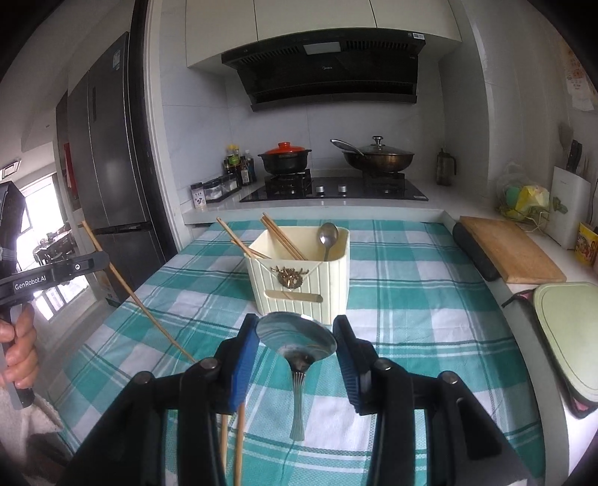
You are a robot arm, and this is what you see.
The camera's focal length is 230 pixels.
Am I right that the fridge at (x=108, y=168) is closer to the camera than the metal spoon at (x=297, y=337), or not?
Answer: No.
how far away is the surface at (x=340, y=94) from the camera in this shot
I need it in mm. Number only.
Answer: 929
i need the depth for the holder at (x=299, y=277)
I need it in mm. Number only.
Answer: 338
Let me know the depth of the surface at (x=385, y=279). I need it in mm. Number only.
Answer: 467
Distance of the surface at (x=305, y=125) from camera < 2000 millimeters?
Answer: Yes.
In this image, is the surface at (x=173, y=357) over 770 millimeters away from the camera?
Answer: No.
